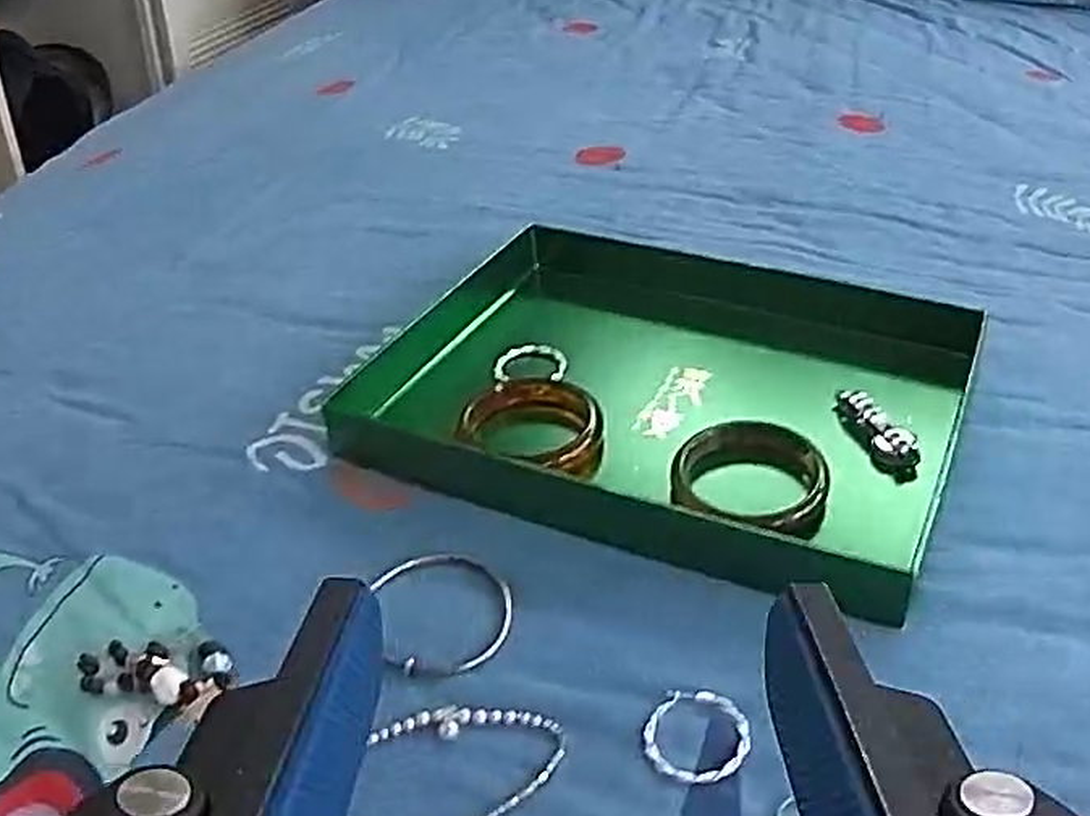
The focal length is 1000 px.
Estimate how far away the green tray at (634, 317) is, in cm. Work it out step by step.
Physical span ≈ 30.7 cm
Opposite edges: (417, 321), (948, 472)
Span in the image = √((948 − 417)² + (472 − 321)²) = 552 px
Depth = focal length × physical span / span in the image = 1000 × 30.7 / 552 = 55.6 cm
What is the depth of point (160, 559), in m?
0.462
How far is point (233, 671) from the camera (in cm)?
40.2
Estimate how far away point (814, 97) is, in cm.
95.8
